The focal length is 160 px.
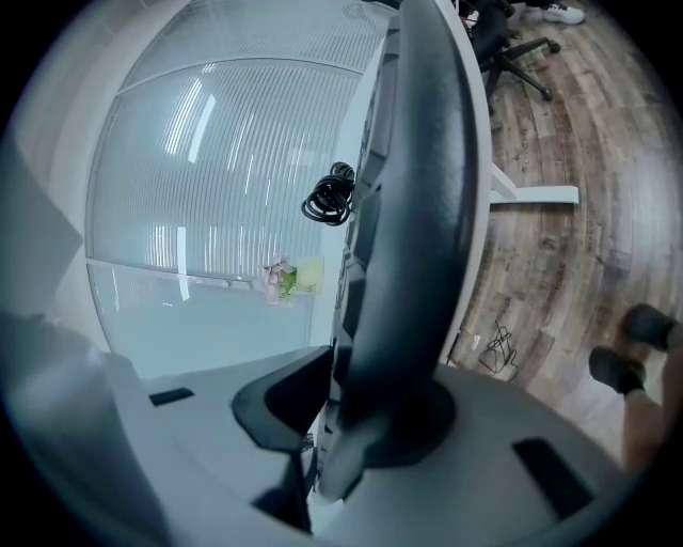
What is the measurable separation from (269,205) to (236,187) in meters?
0.144

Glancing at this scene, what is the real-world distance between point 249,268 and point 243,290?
0.090 metres

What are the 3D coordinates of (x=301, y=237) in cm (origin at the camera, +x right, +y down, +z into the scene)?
(-17.0, -12.2, 57.7)

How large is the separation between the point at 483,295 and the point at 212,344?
1265 mm

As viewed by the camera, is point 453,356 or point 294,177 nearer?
point 294,177

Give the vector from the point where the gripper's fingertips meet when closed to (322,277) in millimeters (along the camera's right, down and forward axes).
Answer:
(-59, -35, 319)

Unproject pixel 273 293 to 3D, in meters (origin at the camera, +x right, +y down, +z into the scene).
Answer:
(-0.179, 0.055, 0.369)

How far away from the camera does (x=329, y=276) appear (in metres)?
0.407

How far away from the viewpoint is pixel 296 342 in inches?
26.50

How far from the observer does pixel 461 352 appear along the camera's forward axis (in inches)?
26.05

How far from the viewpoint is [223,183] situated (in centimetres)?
45.3

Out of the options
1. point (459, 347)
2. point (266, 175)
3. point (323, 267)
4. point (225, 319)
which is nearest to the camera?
point (323, 267)

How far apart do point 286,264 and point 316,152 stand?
44.1 centimetres

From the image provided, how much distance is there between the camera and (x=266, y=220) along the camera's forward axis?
52.9 centimetres

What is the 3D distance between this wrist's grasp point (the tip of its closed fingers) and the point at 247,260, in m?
0.576

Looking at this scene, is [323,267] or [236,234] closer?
[323,267]

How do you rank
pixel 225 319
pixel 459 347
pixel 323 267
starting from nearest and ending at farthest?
1. pixel 323 267
2. pixel 225 319
3. pixel 459 347

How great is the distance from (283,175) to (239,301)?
0.510 m

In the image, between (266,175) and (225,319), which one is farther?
(225,319)

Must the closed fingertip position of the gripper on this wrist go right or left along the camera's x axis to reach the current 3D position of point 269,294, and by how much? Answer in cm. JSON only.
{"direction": "left", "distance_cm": 18.4}

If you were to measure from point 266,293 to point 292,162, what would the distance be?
464mm

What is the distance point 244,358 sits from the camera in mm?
629

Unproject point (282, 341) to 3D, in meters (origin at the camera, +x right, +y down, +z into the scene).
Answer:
(-0.290, 0.316, 0.654)

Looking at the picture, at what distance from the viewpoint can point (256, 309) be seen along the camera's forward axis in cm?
59.2

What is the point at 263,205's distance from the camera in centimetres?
51.3

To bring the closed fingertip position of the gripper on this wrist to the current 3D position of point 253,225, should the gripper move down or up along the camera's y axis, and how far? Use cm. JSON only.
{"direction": "up", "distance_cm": 21.4}

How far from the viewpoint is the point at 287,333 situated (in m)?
0.652
